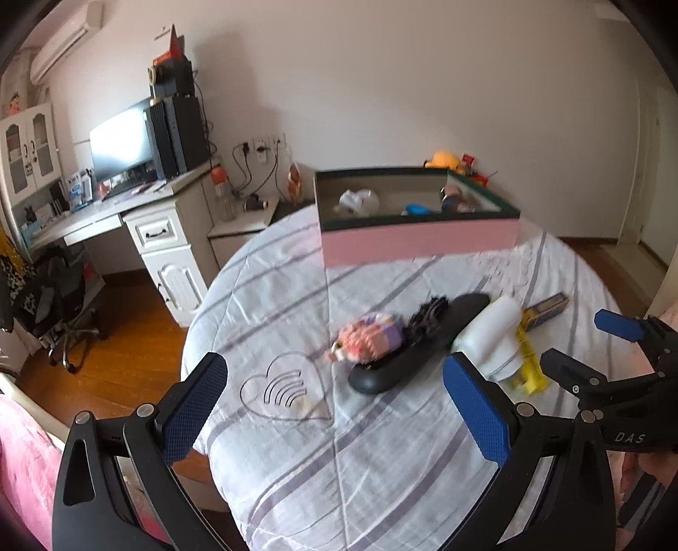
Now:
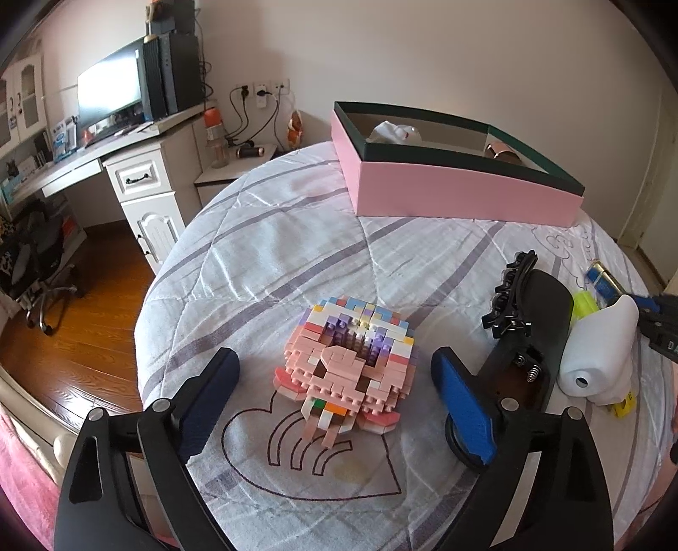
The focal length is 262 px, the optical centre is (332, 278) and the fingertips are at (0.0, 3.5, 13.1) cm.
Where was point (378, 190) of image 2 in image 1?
[338, 250]
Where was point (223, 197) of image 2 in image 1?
[237, 260]
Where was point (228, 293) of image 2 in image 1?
[244, 320]
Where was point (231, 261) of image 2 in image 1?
[244, 303]
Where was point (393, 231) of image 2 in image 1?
[347, 276]
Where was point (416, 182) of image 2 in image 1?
[362, 241]
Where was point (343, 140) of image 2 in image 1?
[318, 212]
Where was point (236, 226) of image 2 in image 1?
[247, 281]
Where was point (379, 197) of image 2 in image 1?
[339, 255]
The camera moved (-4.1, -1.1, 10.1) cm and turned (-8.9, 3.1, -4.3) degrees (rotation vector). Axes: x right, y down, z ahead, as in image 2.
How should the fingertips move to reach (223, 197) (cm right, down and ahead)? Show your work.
Same point in image 1: (237, 260)
Lens distortion: too large to triangulate
Depth by eye ≈ 22.1 cm
Right of the camera ≈ -10.1 cm
Down from the camera ≈ -7.6 cm
From the fingertips = (right, down, depth) - fingertips = (-10.1, -7.6, 22.1) - (0.0, 3.5, 13.1) = (-10.1, -11.1, 9.0) cm
Between the fingers? no
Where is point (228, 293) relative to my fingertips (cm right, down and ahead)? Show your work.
Same point in image 1: (244, 320)
Lens distortion: too large to triangulate
Depth by eye ≈ 13.6 cm
Right of the camera ≈ -5.7 cm
Down from the camera ≈ 0.8 cm
From the fingertips = (right, down, depth) - fingertips = (-5.7, 0.8, 13.6) - (0.0, 3.5, 13.1) = (-5.7, -2.7, 0.5) cm
Between the fingers? no
